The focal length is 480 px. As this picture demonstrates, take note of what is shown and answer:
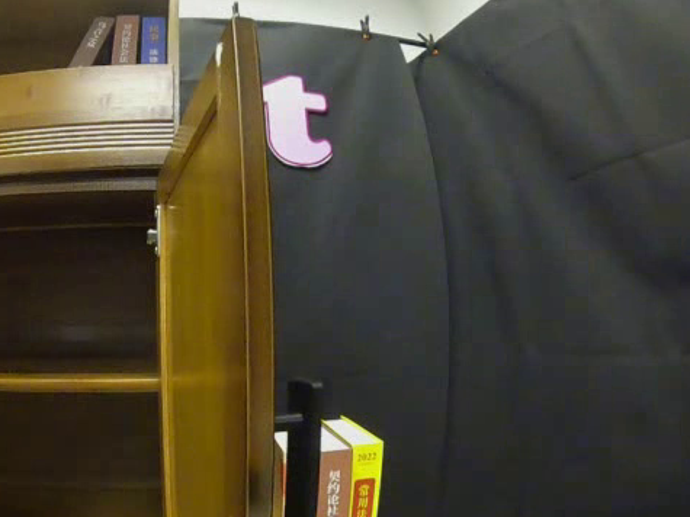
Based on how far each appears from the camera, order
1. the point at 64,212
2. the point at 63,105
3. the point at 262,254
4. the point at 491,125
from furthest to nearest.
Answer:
the point at 491,125
the point at 64,212
the point at 63,105
the point at 262,254

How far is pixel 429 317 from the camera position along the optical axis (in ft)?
3.75

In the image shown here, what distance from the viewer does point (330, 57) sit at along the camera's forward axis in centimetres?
127.4

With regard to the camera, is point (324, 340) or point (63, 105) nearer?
point (63, 105)

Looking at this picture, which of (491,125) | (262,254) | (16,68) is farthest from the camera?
(491,125)

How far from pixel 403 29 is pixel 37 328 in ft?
4.84

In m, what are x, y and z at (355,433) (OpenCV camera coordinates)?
(0.025, 0.263, 0.590)

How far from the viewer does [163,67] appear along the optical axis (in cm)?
48.2

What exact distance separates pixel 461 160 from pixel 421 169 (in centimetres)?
11.3

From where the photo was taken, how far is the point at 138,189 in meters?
0.46

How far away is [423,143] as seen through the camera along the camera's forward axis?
1.26 m

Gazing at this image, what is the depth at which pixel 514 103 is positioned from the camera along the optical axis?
1.07 metres

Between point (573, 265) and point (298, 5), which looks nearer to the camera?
point (573, 265)

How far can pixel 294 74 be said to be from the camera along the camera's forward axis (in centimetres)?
122.0

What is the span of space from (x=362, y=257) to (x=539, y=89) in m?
0.67

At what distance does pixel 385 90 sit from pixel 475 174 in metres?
0.38

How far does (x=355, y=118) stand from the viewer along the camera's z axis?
122.7 centimetres

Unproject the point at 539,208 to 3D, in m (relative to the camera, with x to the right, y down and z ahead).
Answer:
(0.457, -0.139, 1.007)

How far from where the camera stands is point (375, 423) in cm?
105.4

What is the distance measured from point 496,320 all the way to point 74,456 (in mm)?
952

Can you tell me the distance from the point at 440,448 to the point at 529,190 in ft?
2.39

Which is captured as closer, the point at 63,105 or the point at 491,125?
the point at 63,105

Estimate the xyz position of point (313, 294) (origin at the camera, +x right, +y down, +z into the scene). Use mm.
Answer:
(-74, 94, 1080)
